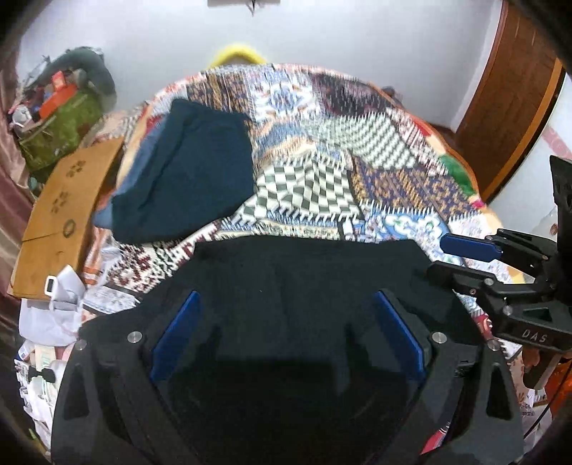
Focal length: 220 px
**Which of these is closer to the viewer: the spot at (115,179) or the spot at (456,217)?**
spot at (456,217)

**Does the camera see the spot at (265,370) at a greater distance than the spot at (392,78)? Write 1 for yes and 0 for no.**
0

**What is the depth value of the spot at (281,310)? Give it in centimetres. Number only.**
16.9

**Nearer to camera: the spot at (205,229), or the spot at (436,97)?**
spot at (205,229)

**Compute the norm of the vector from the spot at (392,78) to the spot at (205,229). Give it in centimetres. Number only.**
181.5

